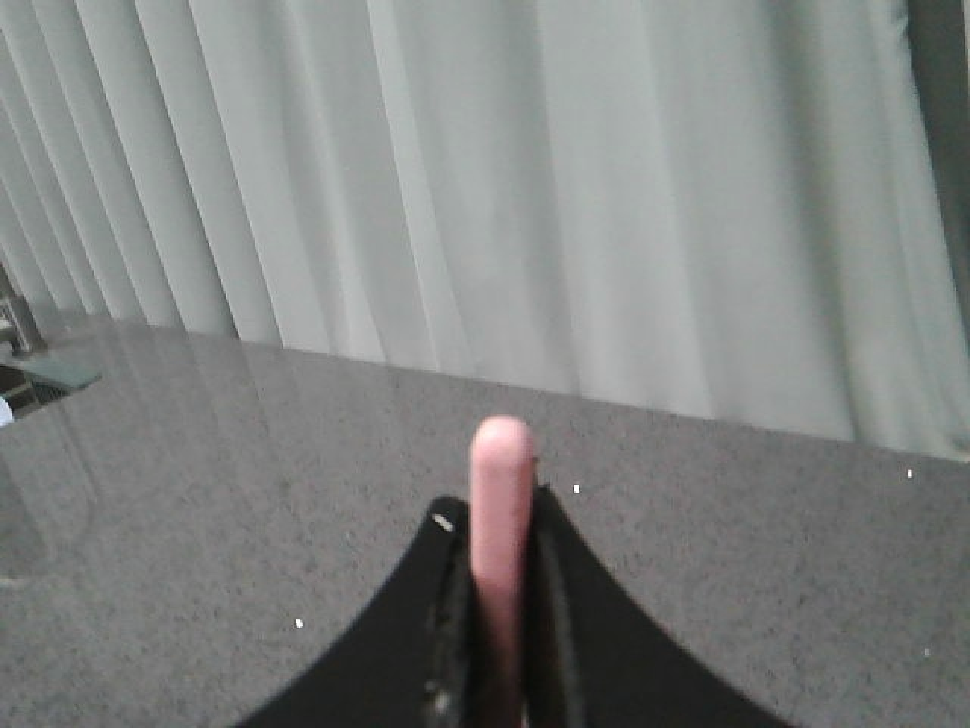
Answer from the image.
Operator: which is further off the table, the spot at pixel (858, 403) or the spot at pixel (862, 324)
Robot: the spot at pixel (862, 324)
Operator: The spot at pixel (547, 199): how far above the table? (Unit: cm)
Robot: ~19.7 cm
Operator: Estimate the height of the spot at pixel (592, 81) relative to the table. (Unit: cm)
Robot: ~29.0 cm
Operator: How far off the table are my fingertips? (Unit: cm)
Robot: ~26.4 cm
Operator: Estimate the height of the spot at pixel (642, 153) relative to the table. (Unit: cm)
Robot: ~23.1 cm
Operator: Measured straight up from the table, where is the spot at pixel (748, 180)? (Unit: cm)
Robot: ~20.8 cm
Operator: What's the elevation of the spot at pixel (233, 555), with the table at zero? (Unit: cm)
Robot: ~0.0 cm
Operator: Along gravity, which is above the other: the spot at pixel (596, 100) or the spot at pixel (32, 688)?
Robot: the spot at pixel (596, 100)
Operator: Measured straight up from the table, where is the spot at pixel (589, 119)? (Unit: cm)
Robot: ~26.1 cm
